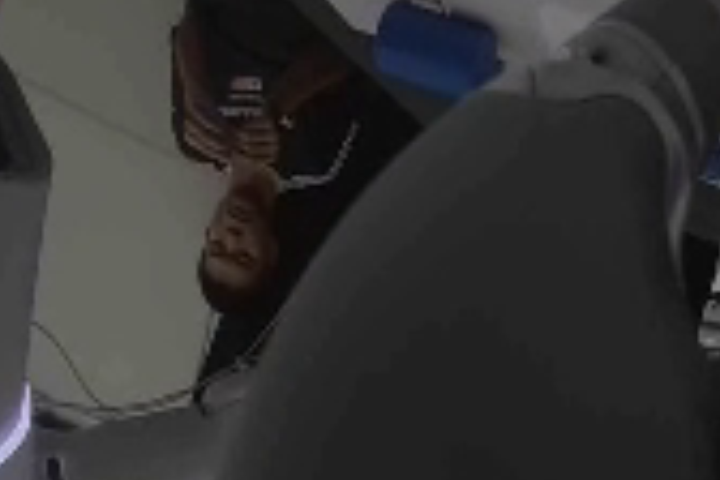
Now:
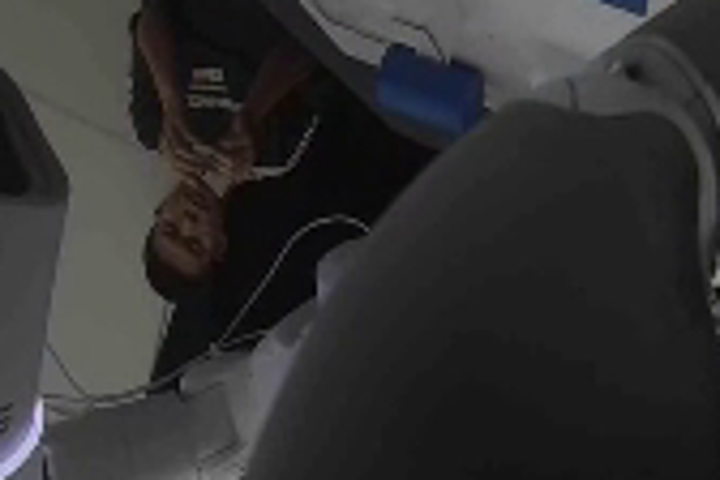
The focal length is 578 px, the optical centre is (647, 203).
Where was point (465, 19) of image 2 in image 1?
out of view
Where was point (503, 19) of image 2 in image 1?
out of view
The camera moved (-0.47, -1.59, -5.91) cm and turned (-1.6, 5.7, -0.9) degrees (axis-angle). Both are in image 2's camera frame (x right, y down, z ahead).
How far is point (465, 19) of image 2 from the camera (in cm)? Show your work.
Same point in image 1: out of view, so can't triangulate
Depth by eye: about 25.7 cm
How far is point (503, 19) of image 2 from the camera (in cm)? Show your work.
Same point in image 1: out of view, so can't triangulate
Depth by eye: about 24.1 cm
